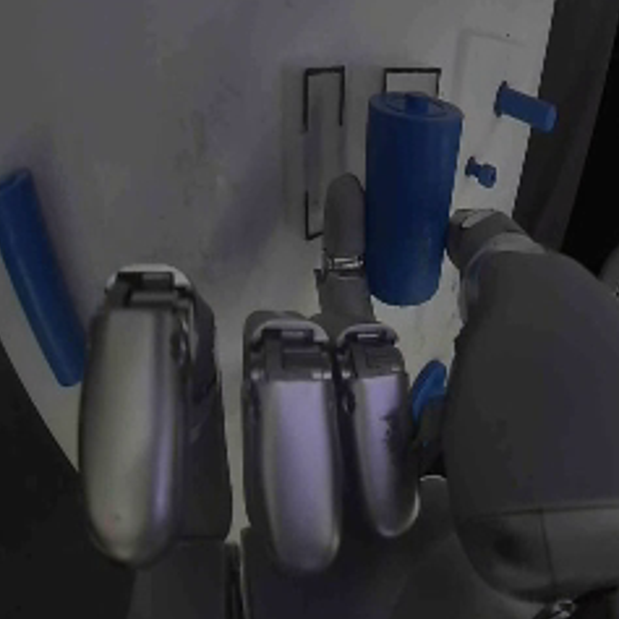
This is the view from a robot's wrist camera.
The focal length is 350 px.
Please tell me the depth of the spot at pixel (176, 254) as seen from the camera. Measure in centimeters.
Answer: About 12.7 cm
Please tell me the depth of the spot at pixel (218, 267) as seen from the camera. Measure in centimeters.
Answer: About 14.1 cm
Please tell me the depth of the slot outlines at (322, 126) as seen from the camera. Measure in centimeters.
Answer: About 13.3 cm
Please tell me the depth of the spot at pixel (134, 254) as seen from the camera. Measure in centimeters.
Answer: About 11.7 cm
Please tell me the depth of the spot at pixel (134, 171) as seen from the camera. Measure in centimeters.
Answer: About 10.7 cm
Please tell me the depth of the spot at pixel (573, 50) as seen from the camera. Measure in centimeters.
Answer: About 28.4 cm
